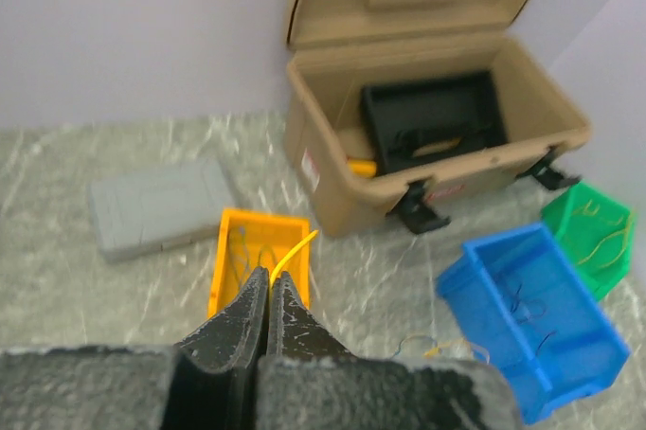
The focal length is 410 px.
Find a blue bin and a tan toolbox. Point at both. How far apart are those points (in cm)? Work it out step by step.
Blue bin: at (522, 304), depth ≈ 65.2 cm
Tan toolbox: at (364, 42), depth ≈ 62.3 cm
Difference in the image plane ≈ 48.3 cm
Depth difference = 65.2 - 62.3 = 2.9 cm
Distance = √(difference in the image plane² + depth difference²) = √(48.3² + 2.9²) = 48.4 cm
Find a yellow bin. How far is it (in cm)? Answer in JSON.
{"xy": [258, 238], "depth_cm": 59.9}
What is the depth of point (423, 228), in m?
0.511
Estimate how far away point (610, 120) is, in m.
0.776
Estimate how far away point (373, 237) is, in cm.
67.0
